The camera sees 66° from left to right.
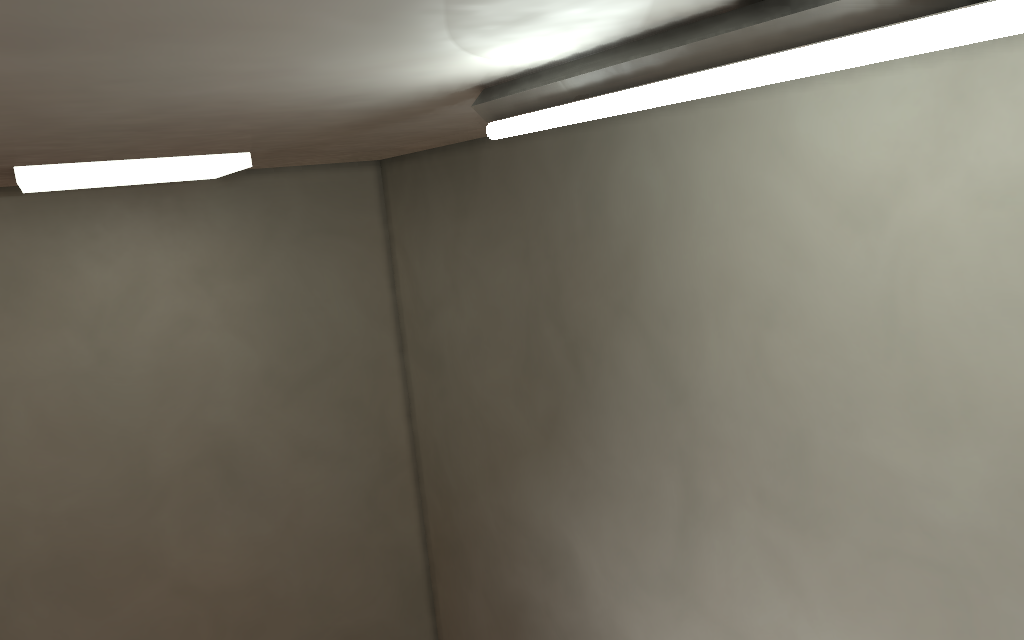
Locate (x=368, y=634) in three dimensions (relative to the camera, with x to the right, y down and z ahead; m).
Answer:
(-0.632, 1.385, 3.445)

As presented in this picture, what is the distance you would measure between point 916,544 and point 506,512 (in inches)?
63.31

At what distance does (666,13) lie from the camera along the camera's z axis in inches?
32.54

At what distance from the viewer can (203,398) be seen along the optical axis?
2998 mm

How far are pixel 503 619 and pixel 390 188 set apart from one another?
5.770ft

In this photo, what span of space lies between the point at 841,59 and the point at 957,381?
2.537ft

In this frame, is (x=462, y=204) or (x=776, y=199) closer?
(x=776, y=199)

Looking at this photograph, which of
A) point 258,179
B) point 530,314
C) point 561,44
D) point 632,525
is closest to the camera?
point 561,44

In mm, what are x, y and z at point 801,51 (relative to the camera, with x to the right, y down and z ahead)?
(285, -264, 770)

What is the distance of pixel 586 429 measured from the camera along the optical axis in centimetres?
225.7

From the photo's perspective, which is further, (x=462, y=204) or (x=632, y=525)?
(x=462, y=204)

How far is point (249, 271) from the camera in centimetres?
303.9

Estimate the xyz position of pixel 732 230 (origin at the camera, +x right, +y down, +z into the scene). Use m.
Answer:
(0.465, -0.189, 1.648)

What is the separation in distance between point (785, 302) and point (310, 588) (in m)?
2.507

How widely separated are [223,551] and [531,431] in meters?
1.435

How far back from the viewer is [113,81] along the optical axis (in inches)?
35.61

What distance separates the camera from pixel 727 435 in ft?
5.787

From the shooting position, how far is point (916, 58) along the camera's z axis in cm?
125.0

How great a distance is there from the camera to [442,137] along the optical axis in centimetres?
232.2

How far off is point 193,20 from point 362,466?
2.859 metres

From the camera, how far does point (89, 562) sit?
2.851m

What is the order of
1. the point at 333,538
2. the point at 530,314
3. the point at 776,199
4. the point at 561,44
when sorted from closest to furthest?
the point at 561,44, the point at 776,199, the point at 530,314, the point at 333,538
